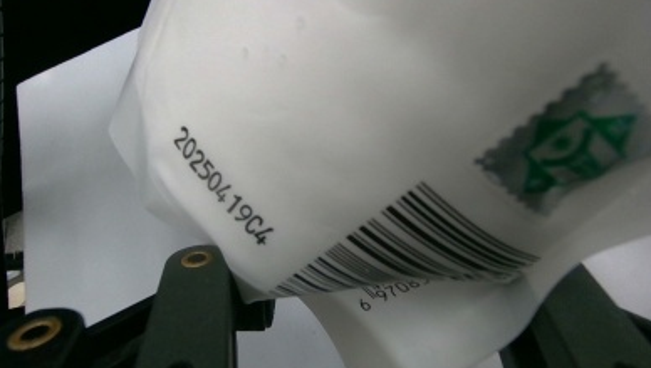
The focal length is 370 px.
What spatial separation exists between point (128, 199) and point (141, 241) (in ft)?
0.106

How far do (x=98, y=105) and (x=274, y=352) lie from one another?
0.744 feet

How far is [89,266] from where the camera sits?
0.164 meters

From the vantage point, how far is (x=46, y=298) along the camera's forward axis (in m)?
0.156

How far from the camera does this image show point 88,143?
227mm

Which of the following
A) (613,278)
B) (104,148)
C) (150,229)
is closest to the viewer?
(613,278)

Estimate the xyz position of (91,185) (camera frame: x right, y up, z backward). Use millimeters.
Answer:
(-130, -1, -200)

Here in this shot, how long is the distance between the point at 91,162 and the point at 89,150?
0.013m

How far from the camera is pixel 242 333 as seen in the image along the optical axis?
0.423 ft

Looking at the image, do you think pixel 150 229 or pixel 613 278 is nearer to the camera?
pixel 613 278

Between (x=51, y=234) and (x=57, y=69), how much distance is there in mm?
202

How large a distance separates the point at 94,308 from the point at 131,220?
4.3 cm

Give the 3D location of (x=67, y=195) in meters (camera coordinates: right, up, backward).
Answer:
(-0.142, -0.006, -0.198)

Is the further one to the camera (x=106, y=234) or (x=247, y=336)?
(x=106, y=234)

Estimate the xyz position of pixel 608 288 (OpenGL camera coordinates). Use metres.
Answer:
(0.089, -0.033, -0.115)

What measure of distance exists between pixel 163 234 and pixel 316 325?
0.086 metres

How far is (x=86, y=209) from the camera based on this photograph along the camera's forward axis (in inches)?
7.43

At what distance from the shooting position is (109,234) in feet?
0.569

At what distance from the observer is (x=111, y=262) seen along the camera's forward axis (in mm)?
162

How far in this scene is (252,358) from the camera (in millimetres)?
123

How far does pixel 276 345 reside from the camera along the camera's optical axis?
0.407 feet

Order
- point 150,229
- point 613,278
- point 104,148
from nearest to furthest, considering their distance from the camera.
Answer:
1. point 613,278
2. point 150,229
3. point 104,148

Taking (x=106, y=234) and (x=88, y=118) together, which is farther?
(x=88, y=118)
